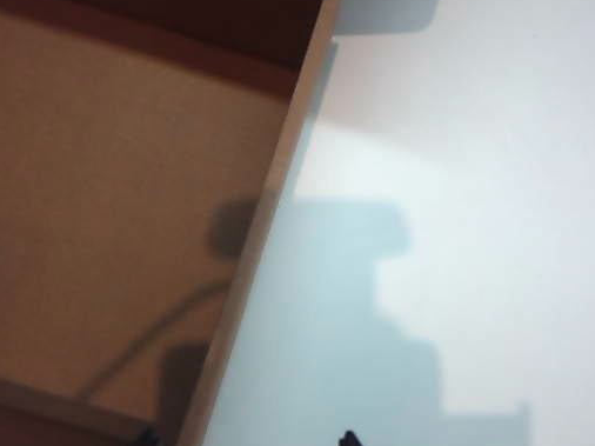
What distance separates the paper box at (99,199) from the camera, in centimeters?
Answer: 23.7
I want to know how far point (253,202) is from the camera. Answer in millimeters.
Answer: 242
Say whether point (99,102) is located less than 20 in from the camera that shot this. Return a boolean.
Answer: true
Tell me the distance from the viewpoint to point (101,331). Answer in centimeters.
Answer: 22.5
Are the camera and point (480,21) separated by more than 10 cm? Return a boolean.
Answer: true
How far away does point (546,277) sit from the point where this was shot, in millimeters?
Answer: 245
